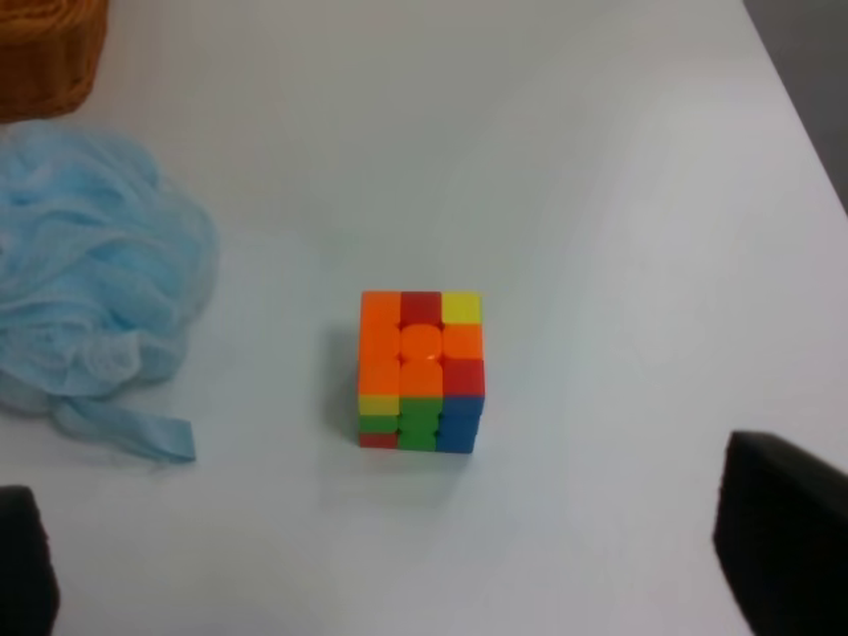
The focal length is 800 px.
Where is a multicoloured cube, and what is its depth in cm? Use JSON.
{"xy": [422, 378], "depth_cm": 31.5}
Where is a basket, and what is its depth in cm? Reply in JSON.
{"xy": [51, 39], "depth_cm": 39.5}
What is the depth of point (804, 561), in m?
0.099
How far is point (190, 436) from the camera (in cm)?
34.4
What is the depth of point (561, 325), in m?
0.403
